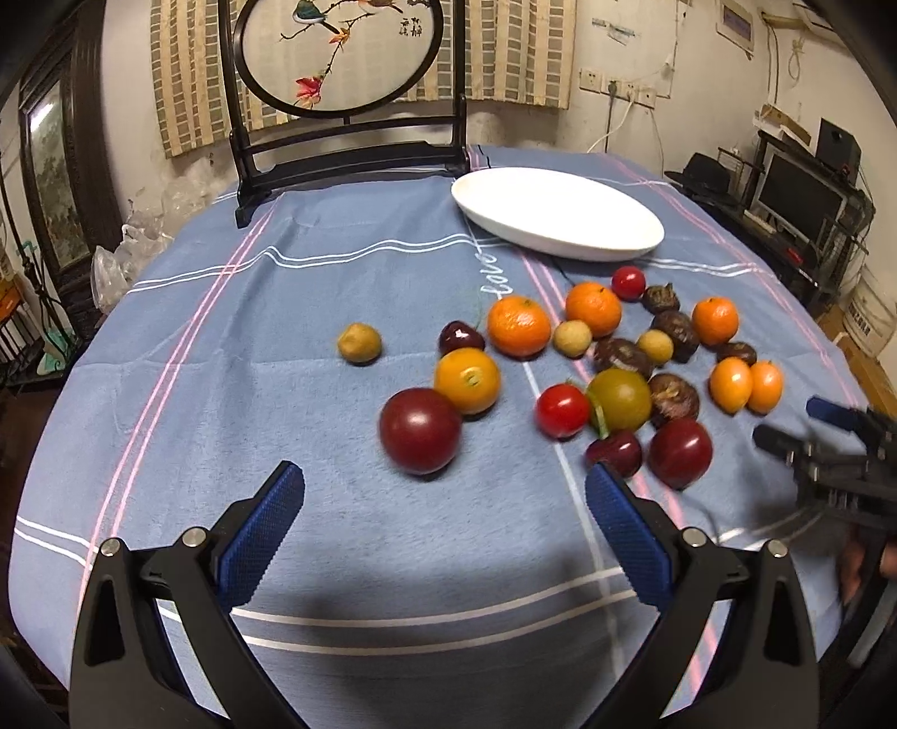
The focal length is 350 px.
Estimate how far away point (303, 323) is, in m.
0.247
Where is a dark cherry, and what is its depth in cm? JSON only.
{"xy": [456, 335], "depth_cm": 20.8}
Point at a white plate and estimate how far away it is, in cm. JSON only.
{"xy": [546, 211], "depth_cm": 38.6}
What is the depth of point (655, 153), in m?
0.998
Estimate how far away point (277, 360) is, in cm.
22.0
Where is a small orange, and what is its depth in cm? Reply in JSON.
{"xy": [518, 325], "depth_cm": 20.9}
